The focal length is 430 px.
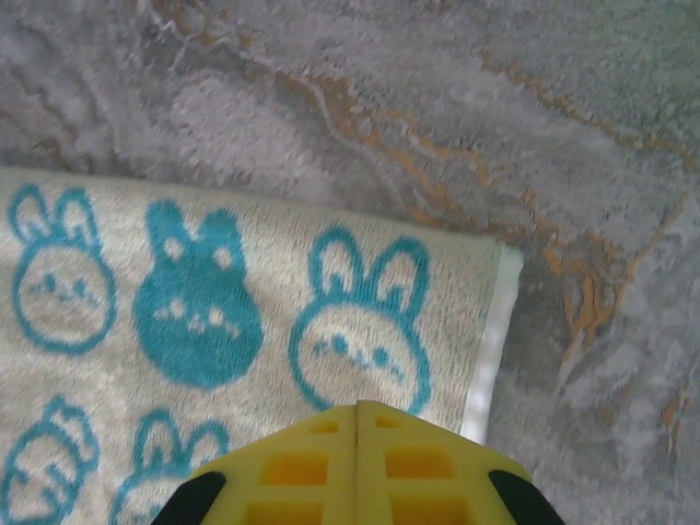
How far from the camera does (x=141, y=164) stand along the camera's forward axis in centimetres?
16.2

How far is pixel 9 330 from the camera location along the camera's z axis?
17.9 cm

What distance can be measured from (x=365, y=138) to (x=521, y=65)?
53 mm

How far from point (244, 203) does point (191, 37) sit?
0.065m

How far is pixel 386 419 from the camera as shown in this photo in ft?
0.271

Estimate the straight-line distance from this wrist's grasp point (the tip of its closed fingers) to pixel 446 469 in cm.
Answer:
2.9

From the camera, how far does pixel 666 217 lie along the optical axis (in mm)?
124

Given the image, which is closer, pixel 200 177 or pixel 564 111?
pixel 564 111

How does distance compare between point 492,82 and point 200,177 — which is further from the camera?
point 200,177

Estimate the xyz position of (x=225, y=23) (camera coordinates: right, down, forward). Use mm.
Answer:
(-45, -87, 153)

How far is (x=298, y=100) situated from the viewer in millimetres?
148

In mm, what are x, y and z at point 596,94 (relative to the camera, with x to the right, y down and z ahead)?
(74, -51, 127)

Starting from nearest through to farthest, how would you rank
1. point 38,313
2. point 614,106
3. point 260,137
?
point 614,106
point 260,137
point 38,313

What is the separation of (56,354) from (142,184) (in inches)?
3.19

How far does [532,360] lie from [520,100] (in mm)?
81

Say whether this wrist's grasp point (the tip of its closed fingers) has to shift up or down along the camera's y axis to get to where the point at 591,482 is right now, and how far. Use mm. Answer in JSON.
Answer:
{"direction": "down", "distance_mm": 33}

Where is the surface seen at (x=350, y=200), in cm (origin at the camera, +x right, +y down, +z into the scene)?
(0.0, -2.1, 14.5)

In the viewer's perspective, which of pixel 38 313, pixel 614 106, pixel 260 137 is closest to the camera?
pixel 614 106

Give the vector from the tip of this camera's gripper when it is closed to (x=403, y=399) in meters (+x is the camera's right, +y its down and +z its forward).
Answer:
(0.016, 0.010, 0.047)

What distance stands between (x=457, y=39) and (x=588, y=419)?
12.6cm

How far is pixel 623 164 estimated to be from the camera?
0.126m

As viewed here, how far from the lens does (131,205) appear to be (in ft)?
0.529

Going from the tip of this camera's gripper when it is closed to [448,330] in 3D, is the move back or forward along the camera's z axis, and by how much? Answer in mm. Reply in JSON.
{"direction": "forward", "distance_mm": 40}

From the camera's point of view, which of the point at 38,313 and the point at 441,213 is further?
the point at 38,313

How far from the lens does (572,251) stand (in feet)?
0.426

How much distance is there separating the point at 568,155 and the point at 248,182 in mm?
106

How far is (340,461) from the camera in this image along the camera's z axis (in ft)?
0.220
